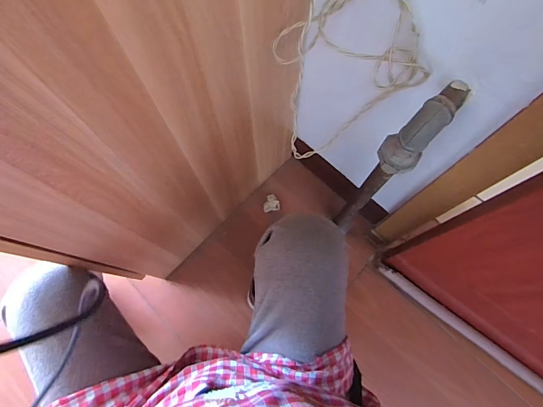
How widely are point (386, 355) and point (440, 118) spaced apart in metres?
0.68

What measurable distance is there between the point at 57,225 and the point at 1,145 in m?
0.16

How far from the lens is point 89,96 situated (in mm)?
327

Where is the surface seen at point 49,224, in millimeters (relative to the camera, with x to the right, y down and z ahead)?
(-275, 26, 419)

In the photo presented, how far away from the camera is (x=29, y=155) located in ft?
1.06

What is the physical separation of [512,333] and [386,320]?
0.27 m

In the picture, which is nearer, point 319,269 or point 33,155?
point 33,155

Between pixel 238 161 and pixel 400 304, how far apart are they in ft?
1.83

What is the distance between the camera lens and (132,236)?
0.60 metres

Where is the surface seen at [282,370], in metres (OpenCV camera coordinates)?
(0.016, 0.239, 0.485)

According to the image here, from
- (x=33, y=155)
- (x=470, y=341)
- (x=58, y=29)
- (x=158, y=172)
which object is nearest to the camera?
(x=58, y=29)

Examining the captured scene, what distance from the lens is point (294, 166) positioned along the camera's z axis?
0.99m

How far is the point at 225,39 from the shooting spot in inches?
16.73

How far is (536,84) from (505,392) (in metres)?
0.74

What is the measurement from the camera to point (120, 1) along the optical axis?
11.28 inches

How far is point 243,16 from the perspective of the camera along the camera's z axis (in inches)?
16.69

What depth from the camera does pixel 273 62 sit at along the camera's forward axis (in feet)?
1.81

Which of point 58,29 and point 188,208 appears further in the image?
point 188,208

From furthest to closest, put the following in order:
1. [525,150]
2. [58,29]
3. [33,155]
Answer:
1. [525,150]
2. [33,155]
3. [58,29]

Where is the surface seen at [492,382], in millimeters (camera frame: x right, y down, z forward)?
(515, 418, 790)

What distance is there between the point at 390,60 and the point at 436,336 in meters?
0.72

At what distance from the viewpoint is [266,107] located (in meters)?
0.67

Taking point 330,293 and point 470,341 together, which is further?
point 470,341
